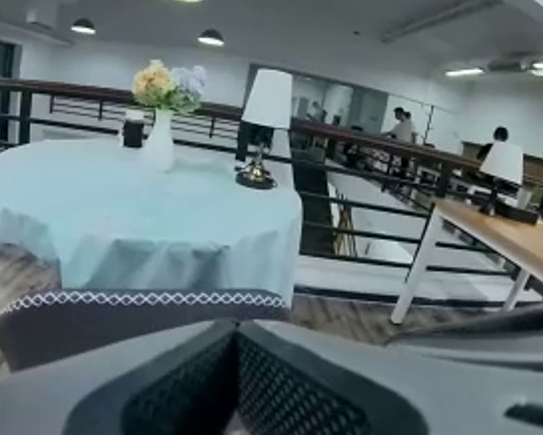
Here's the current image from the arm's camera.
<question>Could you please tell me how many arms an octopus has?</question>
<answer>An octopus has eight arms.</answer>
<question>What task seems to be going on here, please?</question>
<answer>Unclear; perhaps approaching a dining table</answer>
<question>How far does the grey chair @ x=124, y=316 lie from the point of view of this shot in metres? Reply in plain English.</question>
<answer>It's about 0.254m away.</answer>
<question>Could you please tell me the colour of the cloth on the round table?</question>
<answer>Light blue</answer>
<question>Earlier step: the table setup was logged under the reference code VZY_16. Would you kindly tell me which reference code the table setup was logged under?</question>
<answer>VZY_16</answer>
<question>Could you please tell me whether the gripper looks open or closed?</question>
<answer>It is hard to tell for certain, as only part of the gripper is in view.</answer>
